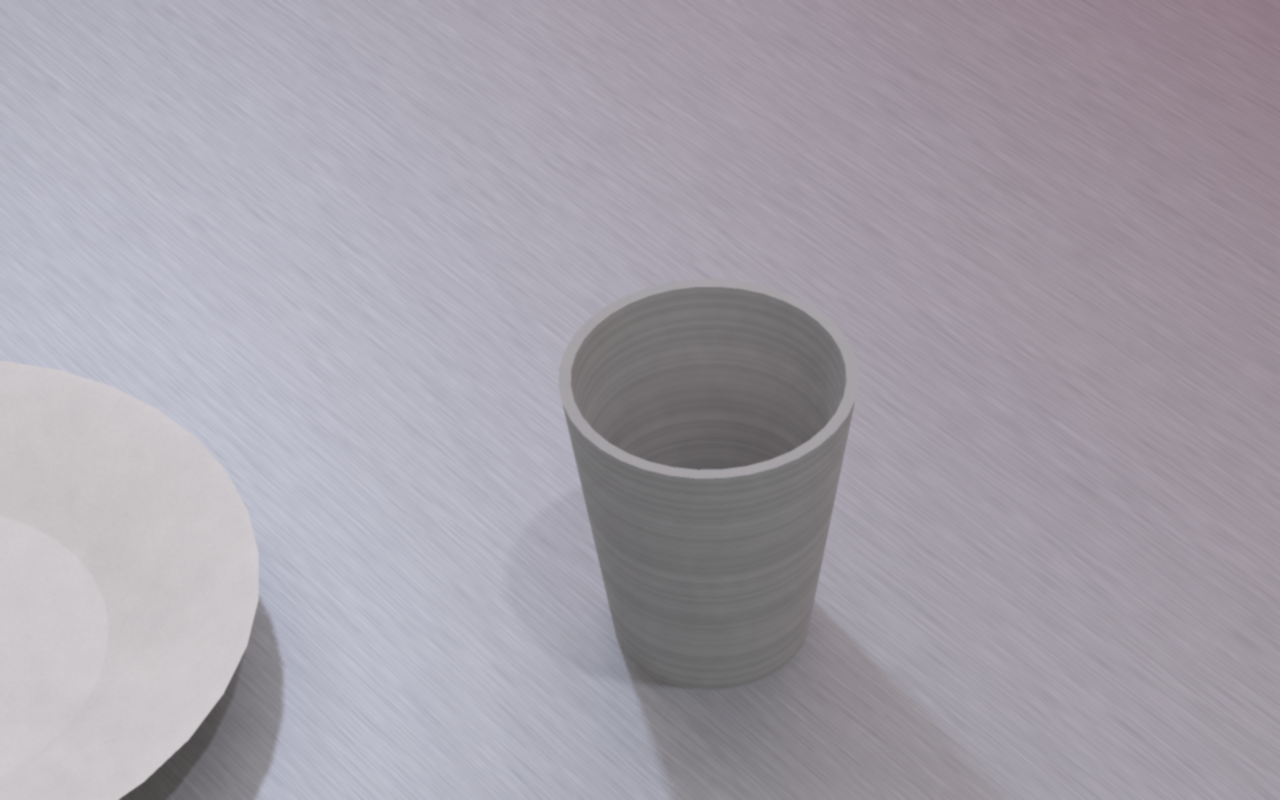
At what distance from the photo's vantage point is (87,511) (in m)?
0.876

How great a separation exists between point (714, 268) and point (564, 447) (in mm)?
88

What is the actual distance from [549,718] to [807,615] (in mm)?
71

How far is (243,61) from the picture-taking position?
1.041 meters

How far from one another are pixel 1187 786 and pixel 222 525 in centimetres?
25.7

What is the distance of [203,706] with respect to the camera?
803 millimetres

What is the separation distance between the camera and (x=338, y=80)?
1.032m

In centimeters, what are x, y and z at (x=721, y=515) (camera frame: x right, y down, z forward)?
(1.9, 2.8, 77.9)

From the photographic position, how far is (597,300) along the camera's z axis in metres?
0.949

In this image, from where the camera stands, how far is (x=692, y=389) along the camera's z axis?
0.838 metres

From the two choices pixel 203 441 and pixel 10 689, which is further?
pixel 203 441

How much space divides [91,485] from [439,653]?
0.111m

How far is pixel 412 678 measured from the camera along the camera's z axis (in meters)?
0.839

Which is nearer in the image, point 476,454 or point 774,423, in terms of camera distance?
point 774,423

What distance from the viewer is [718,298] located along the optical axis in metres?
0.823

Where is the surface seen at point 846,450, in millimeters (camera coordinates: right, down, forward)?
(57, 14, 899)

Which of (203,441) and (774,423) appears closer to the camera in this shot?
(774,423)

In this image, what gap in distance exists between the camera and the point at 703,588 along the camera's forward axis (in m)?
0.801

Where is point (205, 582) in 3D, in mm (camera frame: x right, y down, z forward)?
(-113, 47, 844)

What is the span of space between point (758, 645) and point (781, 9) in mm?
300

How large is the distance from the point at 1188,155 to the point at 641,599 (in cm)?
27.5
